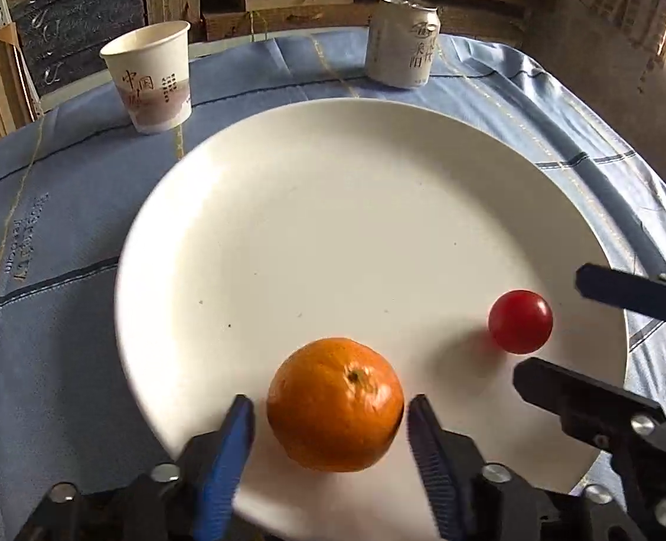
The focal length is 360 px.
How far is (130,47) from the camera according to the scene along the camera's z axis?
0.227m

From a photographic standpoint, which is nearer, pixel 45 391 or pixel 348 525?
pixel 348 525

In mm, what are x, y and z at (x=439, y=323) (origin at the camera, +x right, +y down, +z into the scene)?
(52, 25, 172)

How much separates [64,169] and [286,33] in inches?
39.28

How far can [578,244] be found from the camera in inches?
7.20

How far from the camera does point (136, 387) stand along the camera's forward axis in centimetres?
11.2

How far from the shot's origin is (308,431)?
10.0 cm

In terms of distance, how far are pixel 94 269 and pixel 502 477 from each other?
0.722 feet

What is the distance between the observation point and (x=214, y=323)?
6.25 inches

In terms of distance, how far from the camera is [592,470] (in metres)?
0.132

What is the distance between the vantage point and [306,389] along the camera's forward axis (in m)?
0.104

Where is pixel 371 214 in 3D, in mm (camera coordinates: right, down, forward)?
(22, -33, 209)

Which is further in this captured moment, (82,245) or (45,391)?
(82,245)

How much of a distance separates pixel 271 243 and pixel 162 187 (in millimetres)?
66

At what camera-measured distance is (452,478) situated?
71mm

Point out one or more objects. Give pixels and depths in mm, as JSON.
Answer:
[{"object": "red cherry tomato", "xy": [519, 321], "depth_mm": 143}, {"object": "paper cup", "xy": [150, 79], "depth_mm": 223}, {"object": "orange mandarin", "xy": [335, 404], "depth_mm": 101}, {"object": "large white plate", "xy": [335, 209], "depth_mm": 208}, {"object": "white drink can", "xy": [403, 41], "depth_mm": 278}]

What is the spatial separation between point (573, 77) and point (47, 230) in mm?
1718

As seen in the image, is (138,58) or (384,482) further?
(138,58)
